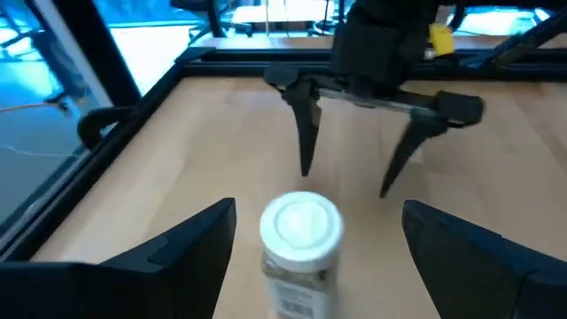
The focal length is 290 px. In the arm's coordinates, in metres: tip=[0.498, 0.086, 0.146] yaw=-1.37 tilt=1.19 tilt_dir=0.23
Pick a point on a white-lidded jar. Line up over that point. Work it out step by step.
White-lidded jar: at (302, 226)
Going straight down, the gripper lands at: (315, 286)
Error right in the image ≈ -0.005 m
Error up in the image ≈ 0.024 m
Image right, in the arm's axes = (cos(yaw), sin(yaw)) = (cos(-1.37), sin(-1.37)) = (0.199, -0.980)
Image up, in the arm's axes = (-sin(yaw), cos(yaw)) = (0.980, 0.199)
Move = error right × image right + error up × image up = -0.005 × (0.199, -0.980) + 0.024 × (0.980, 0.199) = (0.023, 0.010) m
New position = tip + move = (0.498, 0.086) + (0.023, 0.010) = (0.521, 0.096) m
Distance to move = √(0.023² + 0.010²) = 0.025 m
Lined up before the move (within 0.02 m)? 0.025 ≥ 0.02, so no
